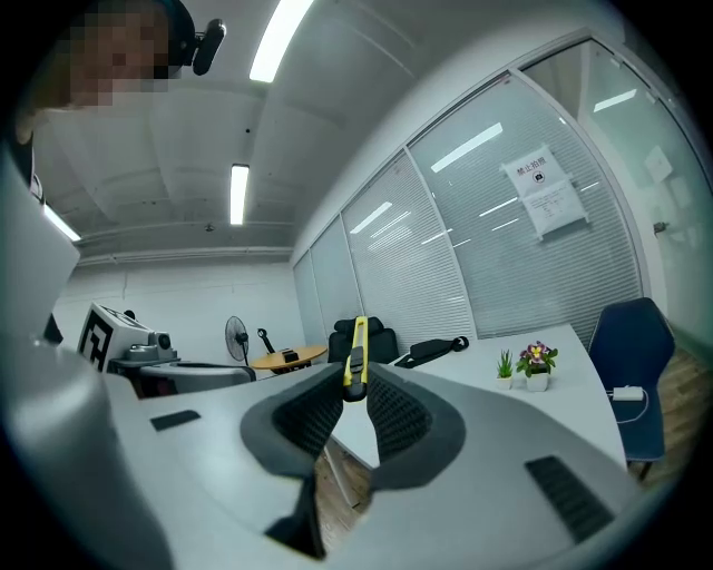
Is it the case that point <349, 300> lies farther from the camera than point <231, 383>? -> Yep
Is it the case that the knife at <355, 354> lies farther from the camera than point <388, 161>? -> Nope
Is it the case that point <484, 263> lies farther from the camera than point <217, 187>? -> Nope
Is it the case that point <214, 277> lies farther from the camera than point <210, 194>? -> Yep
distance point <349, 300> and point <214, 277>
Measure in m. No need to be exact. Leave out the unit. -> 2.9
